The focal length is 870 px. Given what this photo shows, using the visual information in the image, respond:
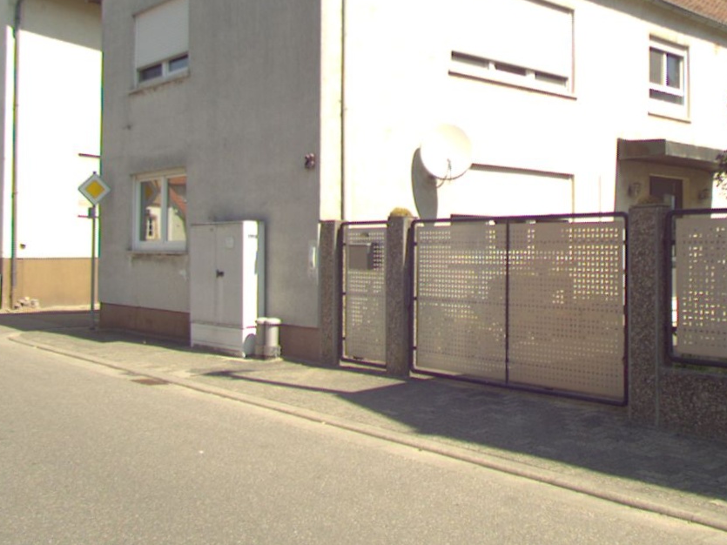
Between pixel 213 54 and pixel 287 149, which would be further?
pixel 213 54

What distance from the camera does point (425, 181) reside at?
11.8 meters

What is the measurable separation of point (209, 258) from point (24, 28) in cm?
1179

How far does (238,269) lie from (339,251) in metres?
1.64

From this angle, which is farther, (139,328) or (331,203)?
(139,328)

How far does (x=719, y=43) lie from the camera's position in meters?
17.0

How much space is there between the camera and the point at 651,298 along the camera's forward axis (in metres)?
7.09

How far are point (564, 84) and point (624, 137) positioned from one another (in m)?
1.78

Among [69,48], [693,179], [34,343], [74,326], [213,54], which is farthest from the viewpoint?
[69,48]

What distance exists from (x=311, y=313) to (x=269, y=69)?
327cm

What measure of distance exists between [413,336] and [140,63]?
8.04 metres

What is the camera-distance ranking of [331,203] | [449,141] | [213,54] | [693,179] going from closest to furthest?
[331,203] → [449,141] → [213,54] → [693,179]

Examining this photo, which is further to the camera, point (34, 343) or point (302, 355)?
point (34, 343)

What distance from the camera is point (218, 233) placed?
1188 cm

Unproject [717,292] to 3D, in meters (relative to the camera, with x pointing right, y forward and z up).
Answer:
(2.81, 6.73, -0.15)

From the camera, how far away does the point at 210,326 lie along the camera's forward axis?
1208 centimetres

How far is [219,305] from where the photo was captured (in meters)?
11.9

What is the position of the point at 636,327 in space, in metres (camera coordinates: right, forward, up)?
(2.29, 7.17, -0.45)

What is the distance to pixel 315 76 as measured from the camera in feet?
35.3

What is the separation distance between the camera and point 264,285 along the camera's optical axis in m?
11.6

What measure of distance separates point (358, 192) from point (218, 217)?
259cm

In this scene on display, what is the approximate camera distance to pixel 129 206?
49.6 feet

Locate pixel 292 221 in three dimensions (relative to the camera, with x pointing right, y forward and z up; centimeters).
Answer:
(-89, 1113, 64)
